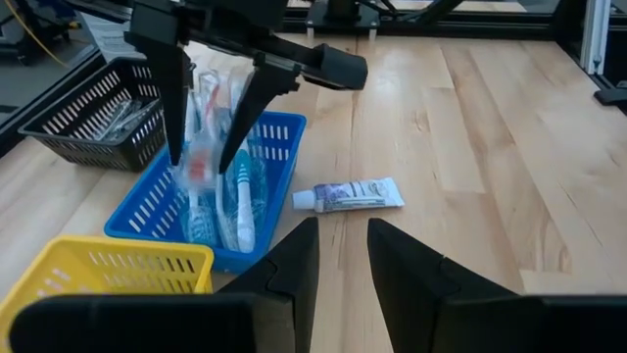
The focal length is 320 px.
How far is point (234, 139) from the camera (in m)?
0.210
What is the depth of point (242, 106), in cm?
20.0
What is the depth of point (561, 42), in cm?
51.9
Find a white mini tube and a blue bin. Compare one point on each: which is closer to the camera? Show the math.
White mini tube: pixel (366, 194), depth ≈ 28.6 cm
Blue bin: pixel (144, 220), depth ≈ 24.6 cm
Depths: 24.6 < 28.6
Closer to the camera: blue bin
